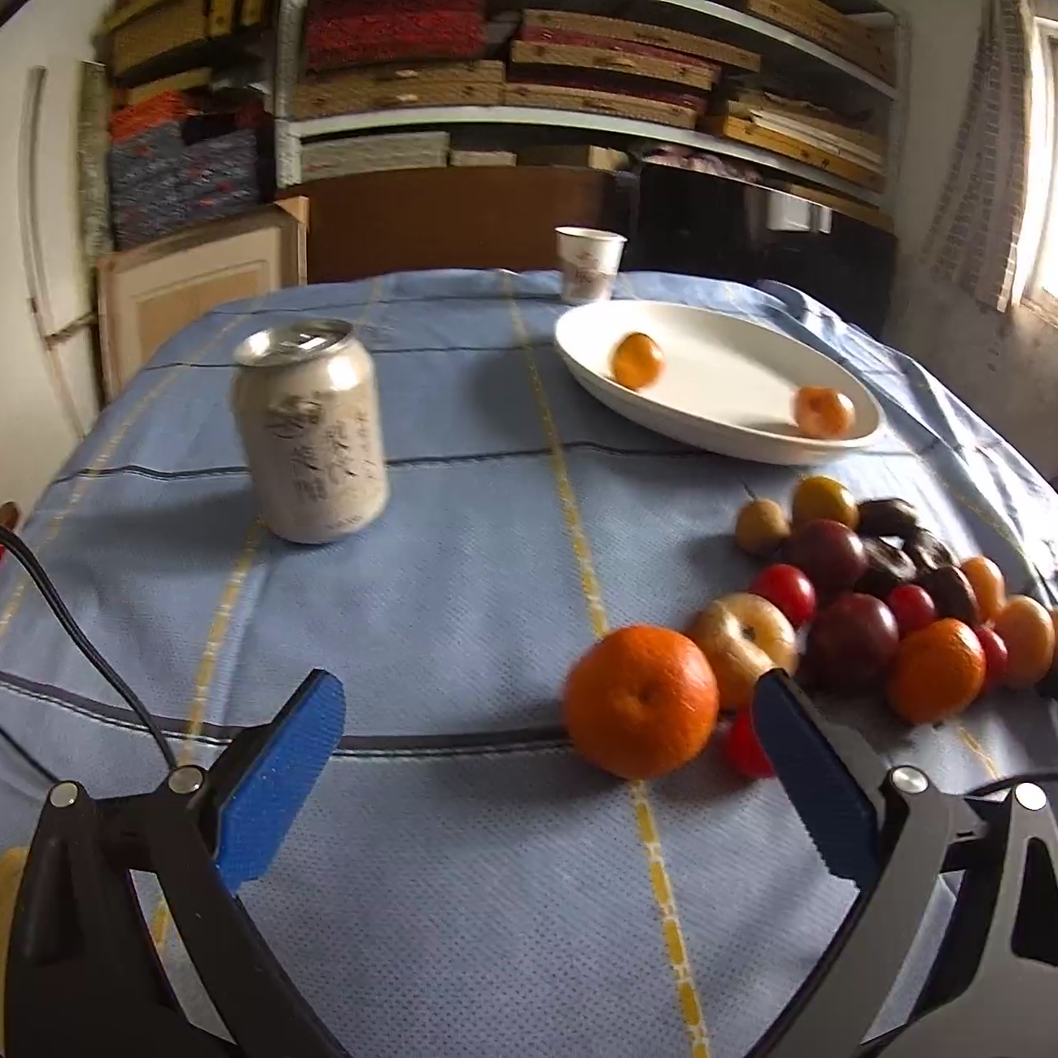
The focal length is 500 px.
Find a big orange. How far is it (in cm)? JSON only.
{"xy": [640, 701], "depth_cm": 13.1}
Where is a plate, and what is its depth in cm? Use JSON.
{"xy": [718, 440], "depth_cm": 25.8}
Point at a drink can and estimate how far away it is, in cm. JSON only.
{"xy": [315, 440], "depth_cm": 17.9}
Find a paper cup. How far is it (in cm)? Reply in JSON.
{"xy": [589, 261], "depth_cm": 47.2}
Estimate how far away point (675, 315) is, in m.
0.428
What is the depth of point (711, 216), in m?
1.095
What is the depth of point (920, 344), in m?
1.265
